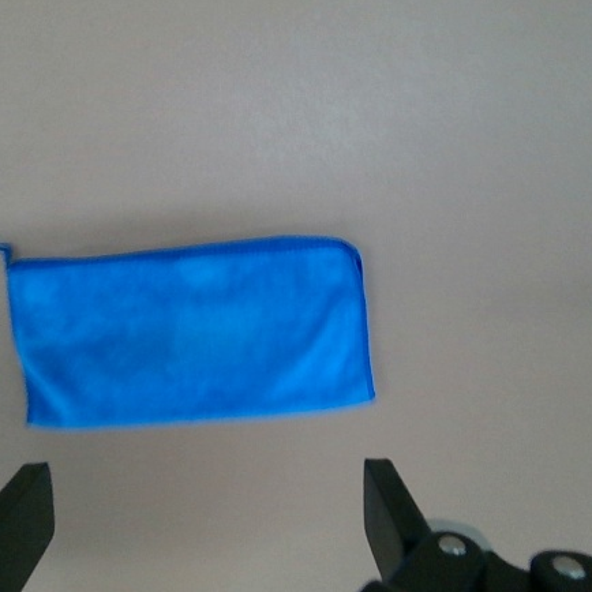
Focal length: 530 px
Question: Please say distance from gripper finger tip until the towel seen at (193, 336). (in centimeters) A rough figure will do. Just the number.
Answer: 28

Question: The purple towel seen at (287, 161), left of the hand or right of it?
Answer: not in frame

